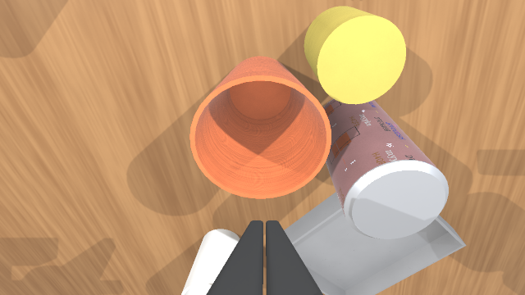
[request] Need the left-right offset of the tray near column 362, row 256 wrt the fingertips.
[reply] 13.2 cm to the right.
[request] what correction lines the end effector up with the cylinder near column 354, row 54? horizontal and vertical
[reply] 5.9 cm to the right and 4.2 cm up.
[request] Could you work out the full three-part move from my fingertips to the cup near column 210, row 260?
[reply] 5.8 cm to the left, 17.9 cm down and 13.2 cm forward.
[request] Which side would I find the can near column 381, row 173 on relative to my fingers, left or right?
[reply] Right.
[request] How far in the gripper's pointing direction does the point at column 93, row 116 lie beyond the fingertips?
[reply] 18.0 cm.
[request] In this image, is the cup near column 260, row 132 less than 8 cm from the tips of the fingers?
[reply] No.
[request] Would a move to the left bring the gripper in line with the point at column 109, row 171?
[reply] Yes.
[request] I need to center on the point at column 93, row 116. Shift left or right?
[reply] Left.
